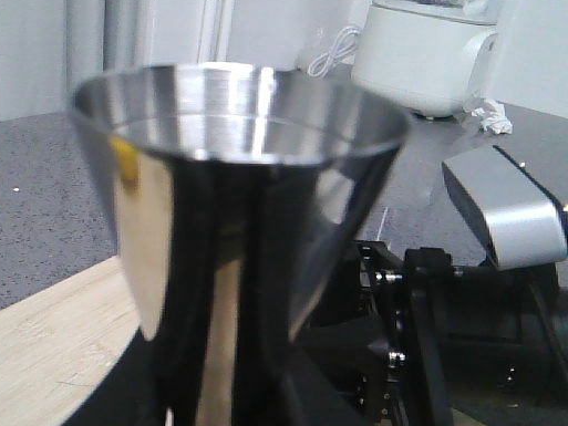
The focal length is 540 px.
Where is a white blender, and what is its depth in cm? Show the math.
Pixel: (426, 44)
Opposite edges: (369, 13), (494, 43)
Size in pixels = √((494 - 369)² + (43 - 13)²) = 129 px
Actual size ≈ 20.3 cm
Depth = focal length × actual size / size in pixels = 540 × 20.3 / 129 = 85.0 cm
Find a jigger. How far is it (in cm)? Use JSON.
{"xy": [239, 173], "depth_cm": 5.7}
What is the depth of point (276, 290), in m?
0.068
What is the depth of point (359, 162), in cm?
6.4
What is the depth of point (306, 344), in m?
0.236
